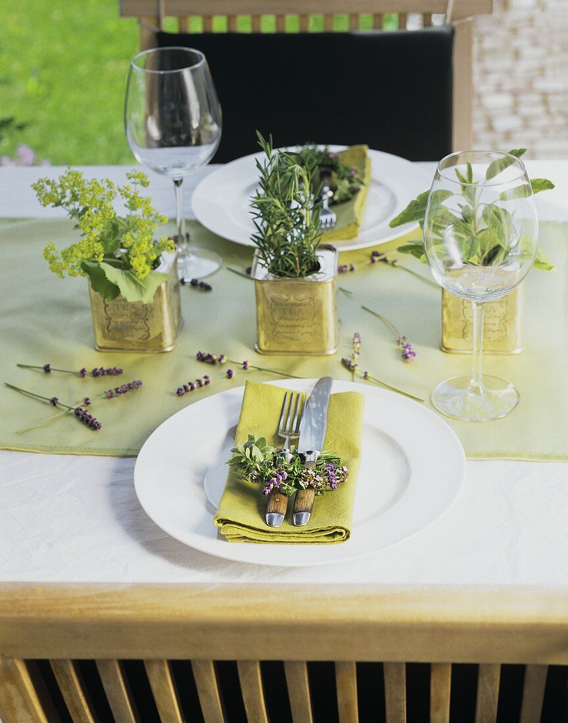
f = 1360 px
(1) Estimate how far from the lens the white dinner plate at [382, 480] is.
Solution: 122.6cm
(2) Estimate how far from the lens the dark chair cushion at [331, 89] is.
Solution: 209.5cm
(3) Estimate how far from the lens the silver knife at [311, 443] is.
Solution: 123.4cm
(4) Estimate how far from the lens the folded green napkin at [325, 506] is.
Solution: 117.1cm
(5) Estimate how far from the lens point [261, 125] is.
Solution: 212.6cm
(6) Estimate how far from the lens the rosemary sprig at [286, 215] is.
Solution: 139.2cm
